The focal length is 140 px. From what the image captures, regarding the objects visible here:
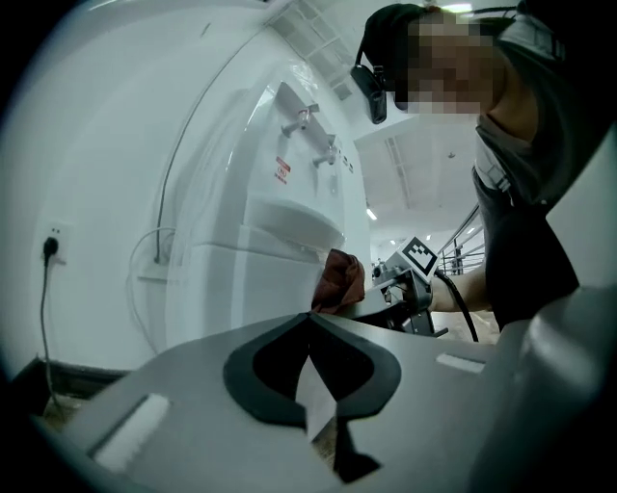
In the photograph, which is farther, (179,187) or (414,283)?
(179,187)

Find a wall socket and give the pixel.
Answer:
[60, 233]

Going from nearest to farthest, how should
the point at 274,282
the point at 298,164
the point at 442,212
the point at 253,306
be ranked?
the point at 253,306, the point at 274,282, the point at 298,164, the point at 442,212

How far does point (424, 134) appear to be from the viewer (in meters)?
2.19

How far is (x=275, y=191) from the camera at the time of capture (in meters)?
0.21

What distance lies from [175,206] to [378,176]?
15.994 feet

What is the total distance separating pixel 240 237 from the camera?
12.6cm

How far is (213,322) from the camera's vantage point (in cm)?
9.6

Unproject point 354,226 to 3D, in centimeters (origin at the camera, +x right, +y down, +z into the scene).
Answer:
(37.7, -14.1, 116.8)

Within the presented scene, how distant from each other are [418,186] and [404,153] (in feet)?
5.59

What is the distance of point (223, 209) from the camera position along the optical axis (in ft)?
0.38

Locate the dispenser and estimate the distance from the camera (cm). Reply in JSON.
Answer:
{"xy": [281, 212], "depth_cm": 15.2}

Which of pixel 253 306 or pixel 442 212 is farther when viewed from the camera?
pixel 442 212

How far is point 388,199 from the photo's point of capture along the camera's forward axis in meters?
5.19

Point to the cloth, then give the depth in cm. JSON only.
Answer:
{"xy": [340, 280], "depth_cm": 17.0}

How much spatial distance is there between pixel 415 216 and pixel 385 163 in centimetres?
336.8

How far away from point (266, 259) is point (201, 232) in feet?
0.22

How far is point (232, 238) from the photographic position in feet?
0.40

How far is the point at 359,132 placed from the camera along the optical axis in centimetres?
170.1

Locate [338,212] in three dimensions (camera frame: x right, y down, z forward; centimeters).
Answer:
(7.9, -8.2, 37.1)
